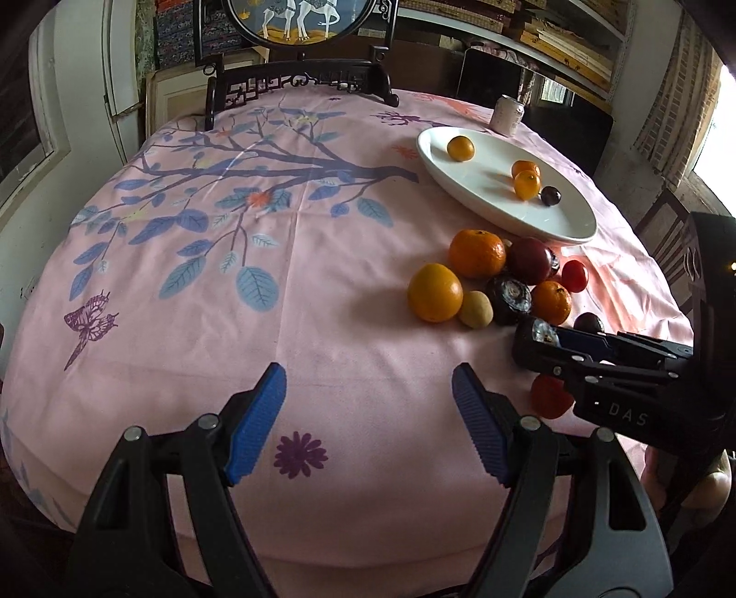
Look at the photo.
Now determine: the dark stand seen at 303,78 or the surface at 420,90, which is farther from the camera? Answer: surface at 420,90
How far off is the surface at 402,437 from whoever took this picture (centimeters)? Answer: 13.6
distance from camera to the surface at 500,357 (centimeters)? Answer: 17.6
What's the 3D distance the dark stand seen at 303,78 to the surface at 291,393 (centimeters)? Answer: 57.9
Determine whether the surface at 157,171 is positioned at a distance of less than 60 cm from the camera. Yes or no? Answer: yes
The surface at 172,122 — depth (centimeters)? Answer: 37.4
